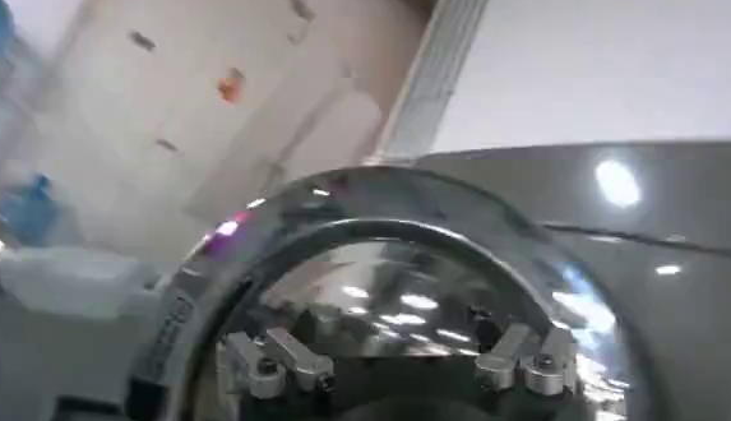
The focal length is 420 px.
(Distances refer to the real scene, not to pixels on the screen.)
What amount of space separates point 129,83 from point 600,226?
331.7 cm

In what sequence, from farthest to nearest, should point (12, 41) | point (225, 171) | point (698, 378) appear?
1. point (12, 41)
2. point (225, 171)
3. point (698, 378)

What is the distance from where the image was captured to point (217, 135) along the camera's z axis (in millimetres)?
3311

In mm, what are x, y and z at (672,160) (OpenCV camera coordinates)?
(382, -62, 513)

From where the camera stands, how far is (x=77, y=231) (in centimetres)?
300.6

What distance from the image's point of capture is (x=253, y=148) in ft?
5.619

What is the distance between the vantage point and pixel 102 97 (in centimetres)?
297.6

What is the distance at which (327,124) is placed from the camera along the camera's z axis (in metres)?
1.865

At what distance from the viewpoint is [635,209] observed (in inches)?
20.69

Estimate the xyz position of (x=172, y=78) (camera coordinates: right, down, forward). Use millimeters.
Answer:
(-1420, -971, 3145)

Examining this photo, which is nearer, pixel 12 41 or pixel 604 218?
pixel 604 218

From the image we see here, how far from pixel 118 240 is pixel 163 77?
1245 millimetres

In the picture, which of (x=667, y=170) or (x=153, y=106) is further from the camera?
(x=153, y=106)

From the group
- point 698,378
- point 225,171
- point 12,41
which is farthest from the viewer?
point 12,41

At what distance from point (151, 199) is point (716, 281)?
3403 mm

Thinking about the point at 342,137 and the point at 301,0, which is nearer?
the point at 342,137

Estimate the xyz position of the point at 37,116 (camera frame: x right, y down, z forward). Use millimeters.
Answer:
(-2176, -621, 2829)

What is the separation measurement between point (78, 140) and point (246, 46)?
1.378 metres

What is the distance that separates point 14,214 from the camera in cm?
259.2

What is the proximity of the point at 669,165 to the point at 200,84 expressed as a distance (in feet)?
10.775

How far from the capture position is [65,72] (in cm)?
286.1

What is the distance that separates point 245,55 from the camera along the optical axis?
3317 millimetres

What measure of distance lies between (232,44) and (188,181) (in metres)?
1.111
